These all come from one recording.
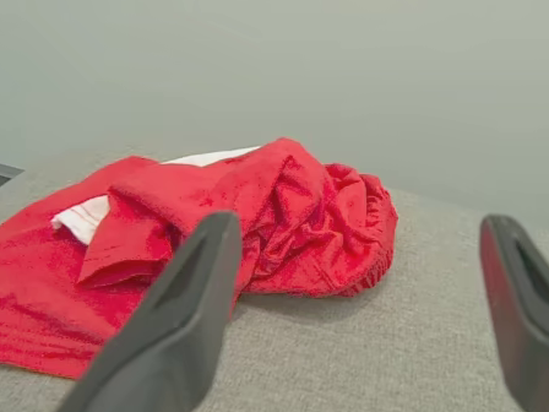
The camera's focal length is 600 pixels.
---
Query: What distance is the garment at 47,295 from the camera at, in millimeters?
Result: 298 millimeters
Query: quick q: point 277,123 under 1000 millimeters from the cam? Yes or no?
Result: Yes
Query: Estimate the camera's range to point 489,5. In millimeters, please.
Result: 632 millimeters
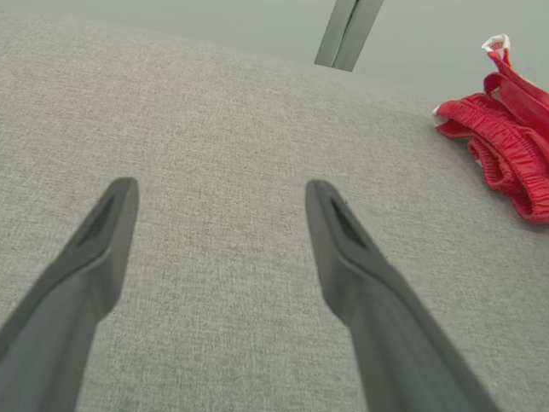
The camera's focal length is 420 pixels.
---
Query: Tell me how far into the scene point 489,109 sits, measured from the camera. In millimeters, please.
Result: 337 millimeters
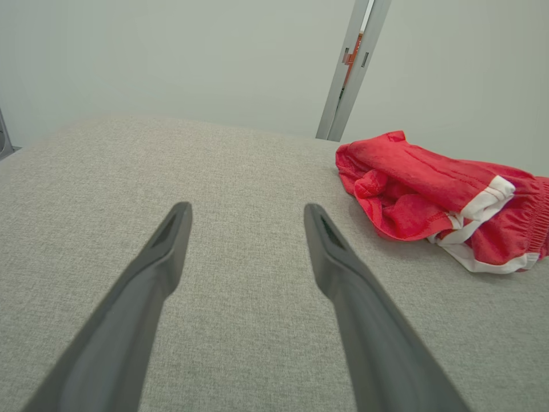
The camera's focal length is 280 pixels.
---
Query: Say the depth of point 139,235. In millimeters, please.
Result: 234 millimeters
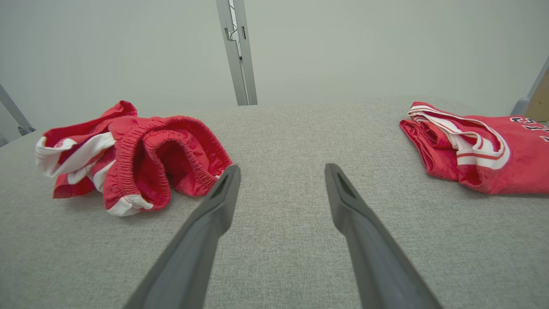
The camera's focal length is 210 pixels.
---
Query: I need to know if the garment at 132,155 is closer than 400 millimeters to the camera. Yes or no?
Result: Yes
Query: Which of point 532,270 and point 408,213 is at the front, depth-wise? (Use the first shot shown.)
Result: Point 532,270
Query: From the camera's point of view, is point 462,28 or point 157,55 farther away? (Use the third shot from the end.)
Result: Point 462,28
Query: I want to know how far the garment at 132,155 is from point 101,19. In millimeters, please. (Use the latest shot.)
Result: 753 millimeters
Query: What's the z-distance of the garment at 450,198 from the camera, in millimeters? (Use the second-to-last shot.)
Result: 261 millimeters
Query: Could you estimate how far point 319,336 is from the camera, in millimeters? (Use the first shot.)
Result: 312 millimeters
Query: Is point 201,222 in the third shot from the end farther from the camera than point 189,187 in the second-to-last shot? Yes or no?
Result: No
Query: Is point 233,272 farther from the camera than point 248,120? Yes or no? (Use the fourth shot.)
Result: No
